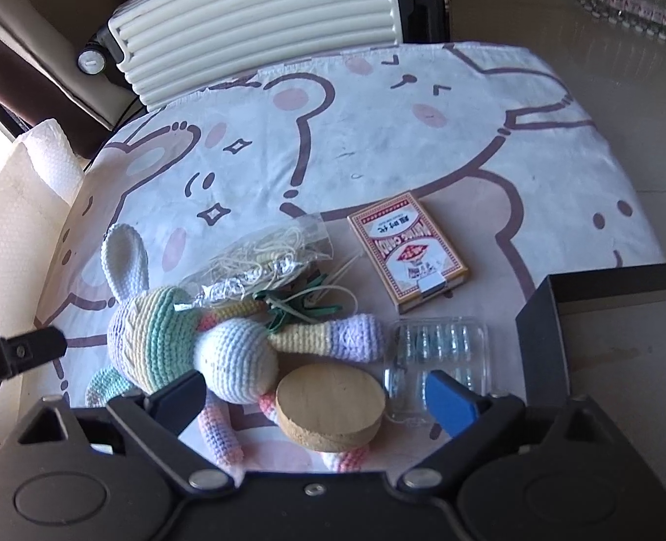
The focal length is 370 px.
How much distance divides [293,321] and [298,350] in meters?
0.02

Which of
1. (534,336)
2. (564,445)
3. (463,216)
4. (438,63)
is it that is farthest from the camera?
(438,63)

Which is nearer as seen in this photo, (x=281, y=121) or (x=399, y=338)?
(x=399, y=338)

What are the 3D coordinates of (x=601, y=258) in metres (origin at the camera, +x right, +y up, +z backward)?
(0.213, 0.012, -0.231)

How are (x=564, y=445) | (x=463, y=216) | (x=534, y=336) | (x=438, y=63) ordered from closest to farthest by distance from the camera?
(x=564, y=445) → (x=534, y=336) → (x=463, y=216) → (x=438, y=63)

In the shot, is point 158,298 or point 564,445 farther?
point 158,298

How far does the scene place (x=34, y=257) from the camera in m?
0.33

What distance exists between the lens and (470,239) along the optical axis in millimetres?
256

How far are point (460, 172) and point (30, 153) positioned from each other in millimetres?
468

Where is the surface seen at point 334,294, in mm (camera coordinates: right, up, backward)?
(1, -17, -250)

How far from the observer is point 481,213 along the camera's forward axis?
0.870 feet

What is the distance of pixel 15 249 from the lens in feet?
1.10

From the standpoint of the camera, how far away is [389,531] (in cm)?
4.3

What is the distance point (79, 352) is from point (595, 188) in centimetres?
48.6

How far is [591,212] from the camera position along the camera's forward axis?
250 mm

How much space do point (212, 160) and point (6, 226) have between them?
0.967 feet

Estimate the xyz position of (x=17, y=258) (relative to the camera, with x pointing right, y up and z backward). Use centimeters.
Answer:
(-39.8, 2.1, -33.2)

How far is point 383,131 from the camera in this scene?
0.33 meters

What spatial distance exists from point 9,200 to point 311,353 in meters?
0.42

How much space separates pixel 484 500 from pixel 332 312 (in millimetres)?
197

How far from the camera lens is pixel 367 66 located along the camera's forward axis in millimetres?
390

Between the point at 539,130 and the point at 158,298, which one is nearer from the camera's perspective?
the point at 158,298

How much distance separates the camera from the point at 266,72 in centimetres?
42.1
